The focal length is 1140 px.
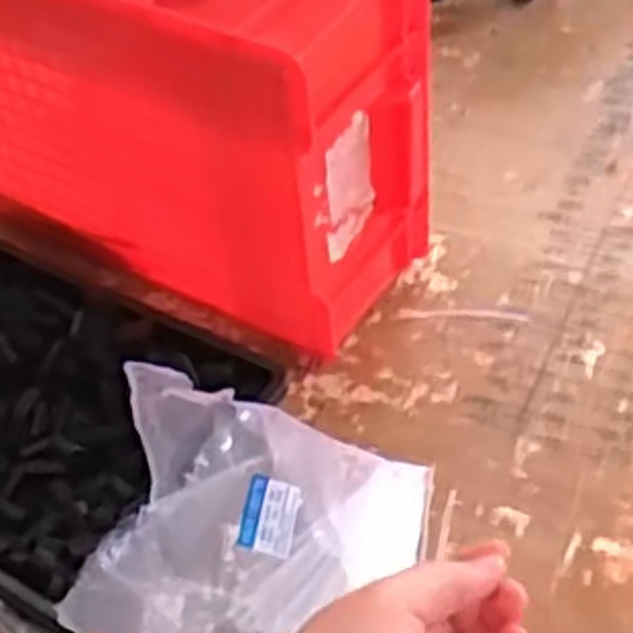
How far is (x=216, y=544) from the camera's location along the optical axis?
2.450 ft

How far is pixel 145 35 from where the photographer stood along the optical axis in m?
0.722

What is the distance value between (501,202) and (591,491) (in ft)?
1.028

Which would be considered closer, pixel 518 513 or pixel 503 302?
pixel 518 513

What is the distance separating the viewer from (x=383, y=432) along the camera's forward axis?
851 mm

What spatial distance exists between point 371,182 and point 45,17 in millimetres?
254

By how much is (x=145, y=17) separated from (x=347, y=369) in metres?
0.319

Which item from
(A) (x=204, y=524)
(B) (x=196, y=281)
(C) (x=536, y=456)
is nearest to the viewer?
(A) (x=204, y=524)

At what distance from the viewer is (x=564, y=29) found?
1.219m

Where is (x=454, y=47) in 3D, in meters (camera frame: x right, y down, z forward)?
(0.141, -0.274, 1.190)

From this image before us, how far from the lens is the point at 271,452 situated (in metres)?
0.769

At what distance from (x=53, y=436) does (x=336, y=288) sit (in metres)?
0.238

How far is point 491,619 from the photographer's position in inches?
16.40

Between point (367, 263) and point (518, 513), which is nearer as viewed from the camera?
point (518, 513)

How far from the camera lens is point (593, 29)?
1215 millimetres

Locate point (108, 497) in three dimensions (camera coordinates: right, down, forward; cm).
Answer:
(-14.2, 12.4, 76.8)

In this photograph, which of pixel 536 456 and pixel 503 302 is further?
pixel 503 302

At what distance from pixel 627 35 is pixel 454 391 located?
52.2 centimetres

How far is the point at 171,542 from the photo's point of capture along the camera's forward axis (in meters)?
0.721

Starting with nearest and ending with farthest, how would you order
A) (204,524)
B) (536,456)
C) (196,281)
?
(204,524) → (536,456) → (196,281)

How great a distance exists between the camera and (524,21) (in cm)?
123.7

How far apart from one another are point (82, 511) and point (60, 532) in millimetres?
21

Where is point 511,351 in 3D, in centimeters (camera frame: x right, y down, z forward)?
(15.3, 2.8, 90.0)
